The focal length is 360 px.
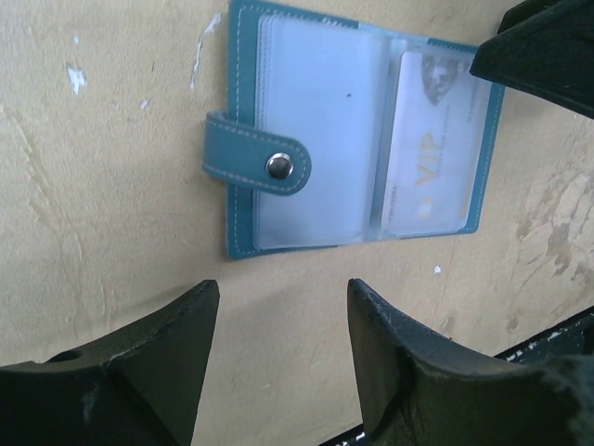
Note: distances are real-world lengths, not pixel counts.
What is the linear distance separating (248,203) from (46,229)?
0.251 feet

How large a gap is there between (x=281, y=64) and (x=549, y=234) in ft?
0.802

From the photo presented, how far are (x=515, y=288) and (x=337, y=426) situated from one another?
16.6cm

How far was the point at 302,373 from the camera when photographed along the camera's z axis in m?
0.207

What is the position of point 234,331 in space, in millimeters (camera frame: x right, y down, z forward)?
(-34, 53, 181)

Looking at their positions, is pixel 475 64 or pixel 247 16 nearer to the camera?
pixel 247 16

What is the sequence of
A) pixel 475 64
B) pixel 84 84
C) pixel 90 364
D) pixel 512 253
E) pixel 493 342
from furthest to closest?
pixel 493 342, pixel 512 253, pixel 475 64, pixel 84 84, pixel 90 364

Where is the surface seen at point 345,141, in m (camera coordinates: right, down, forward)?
(0.020, -0.038, 0.164)

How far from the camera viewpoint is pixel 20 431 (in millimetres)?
46

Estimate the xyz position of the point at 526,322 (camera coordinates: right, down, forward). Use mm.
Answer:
(184, 79, 291)

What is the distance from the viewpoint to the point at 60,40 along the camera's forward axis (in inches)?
4.78

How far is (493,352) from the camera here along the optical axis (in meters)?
0.284

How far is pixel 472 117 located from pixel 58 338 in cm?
22.2

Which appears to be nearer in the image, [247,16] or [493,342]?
[247,16]

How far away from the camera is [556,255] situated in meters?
0.282

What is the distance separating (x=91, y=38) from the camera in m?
0.125

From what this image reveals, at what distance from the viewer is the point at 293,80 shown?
145 mm

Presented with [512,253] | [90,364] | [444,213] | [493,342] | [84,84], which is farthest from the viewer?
[493,342]

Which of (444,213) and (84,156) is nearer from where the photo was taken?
(84,156)

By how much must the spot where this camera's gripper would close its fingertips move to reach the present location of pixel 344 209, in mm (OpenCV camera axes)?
(29, -33, 26)

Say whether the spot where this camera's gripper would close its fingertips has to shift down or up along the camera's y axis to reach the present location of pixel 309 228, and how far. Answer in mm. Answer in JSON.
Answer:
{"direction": "up", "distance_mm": 24}

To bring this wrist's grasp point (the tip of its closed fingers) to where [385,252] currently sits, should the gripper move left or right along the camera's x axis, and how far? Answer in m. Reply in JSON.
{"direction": "right", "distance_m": 0.056}

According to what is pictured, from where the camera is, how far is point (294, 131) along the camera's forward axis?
151mm

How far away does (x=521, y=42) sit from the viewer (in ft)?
0.452

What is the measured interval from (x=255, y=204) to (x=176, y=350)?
0.239 feet

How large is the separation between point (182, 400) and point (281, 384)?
11.3 cm

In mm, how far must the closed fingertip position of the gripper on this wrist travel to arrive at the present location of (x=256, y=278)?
33
